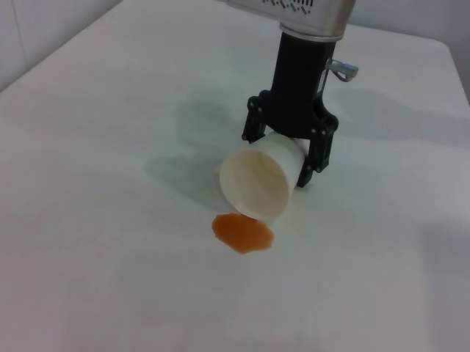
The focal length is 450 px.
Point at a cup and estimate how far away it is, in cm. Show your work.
Position in the image: (257, 184)
Opposite edges: (242, 213), (276, 133)
Span in pixels = √((276 - 242)² + (213 - 133)²) = 87 px
Actual span ≈ 8.5 cm
Depth = focal length × actual span / span in pixels = 450 × 8.5 / 87 = 44.0 cm
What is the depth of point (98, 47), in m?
0.672
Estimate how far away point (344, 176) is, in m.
0.494
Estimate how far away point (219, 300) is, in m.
0.355
